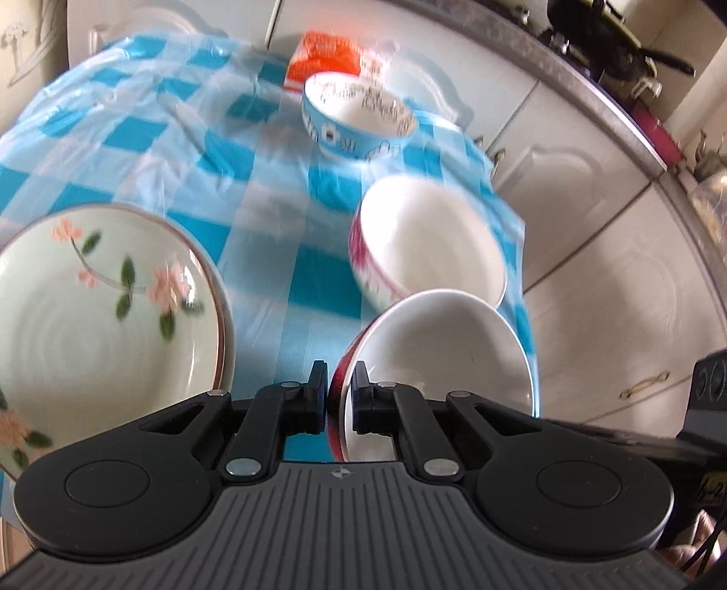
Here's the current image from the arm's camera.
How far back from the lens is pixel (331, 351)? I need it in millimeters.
214 millimeters
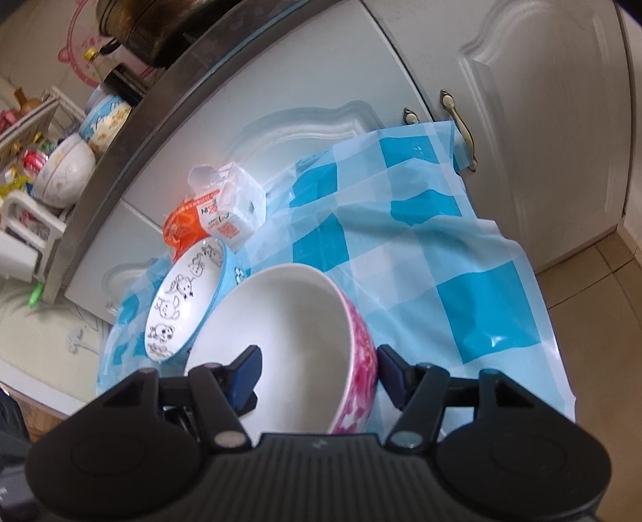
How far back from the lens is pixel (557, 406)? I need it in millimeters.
101 millimeters
